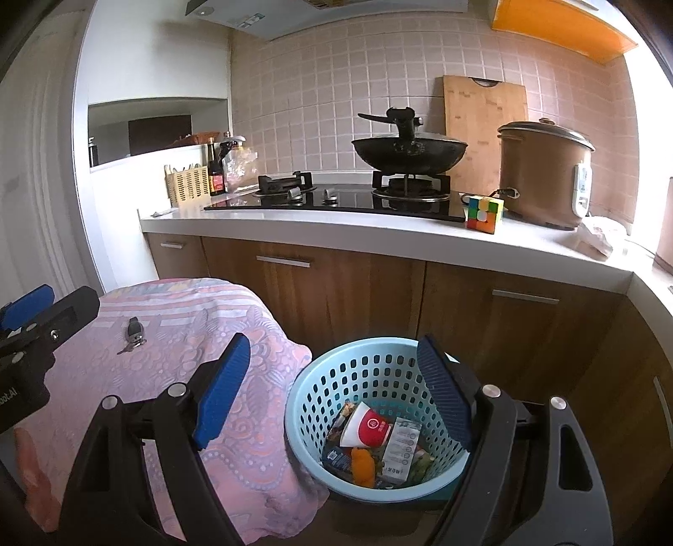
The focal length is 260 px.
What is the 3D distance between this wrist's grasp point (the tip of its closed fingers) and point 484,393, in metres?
0.078

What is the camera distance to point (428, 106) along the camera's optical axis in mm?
752

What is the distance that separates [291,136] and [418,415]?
3.647ft

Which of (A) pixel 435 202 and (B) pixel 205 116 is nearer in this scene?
(A) pixel 435 202

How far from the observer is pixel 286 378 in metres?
0.316

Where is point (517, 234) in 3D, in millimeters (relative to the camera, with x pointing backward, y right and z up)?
(-387, 332, 71)

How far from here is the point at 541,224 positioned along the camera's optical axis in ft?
1.455

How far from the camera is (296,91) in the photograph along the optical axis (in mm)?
911

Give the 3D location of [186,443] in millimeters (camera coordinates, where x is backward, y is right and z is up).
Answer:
(-50, -41, -46)

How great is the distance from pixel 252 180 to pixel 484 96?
1026mm

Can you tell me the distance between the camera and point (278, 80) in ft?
2.995

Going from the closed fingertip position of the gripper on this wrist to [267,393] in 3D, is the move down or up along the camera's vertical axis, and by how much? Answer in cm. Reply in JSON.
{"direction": "down", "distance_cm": 10.7}

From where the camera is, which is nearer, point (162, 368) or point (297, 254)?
point (162, 368)

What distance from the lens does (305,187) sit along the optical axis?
79.9cm

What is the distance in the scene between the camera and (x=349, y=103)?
860 mm

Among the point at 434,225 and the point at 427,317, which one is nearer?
the point at 434,225

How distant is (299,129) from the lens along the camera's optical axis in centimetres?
98.7

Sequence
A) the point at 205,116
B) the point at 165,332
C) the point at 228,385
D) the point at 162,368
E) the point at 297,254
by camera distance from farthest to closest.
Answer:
the point at 205,116 > the point at 297,254 > the point at 165,332 > the point at 162,368 > the point at 228,385

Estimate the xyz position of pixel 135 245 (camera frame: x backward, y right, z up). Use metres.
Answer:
(-0.769, -0.763, 0.105)

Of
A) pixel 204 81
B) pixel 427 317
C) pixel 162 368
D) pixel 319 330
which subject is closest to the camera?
pixel 162 368

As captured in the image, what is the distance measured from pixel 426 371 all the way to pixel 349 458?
0.366 meters

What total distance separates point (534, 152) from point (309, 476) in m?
0.710

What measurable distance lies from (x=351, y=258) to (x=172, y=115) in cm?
136.7

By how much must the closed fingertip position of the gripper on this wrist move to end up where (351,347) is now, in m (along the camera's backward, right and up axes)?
(-0.276, 0.023, -0.083)

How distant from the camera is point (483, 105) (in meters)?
0.642

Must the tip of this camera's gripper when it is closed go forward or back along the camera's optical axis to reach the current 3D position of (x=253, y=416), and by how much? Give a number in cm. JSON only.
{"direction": "forward", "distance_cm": 11.8}

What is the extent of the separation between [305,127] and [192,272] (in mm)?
739
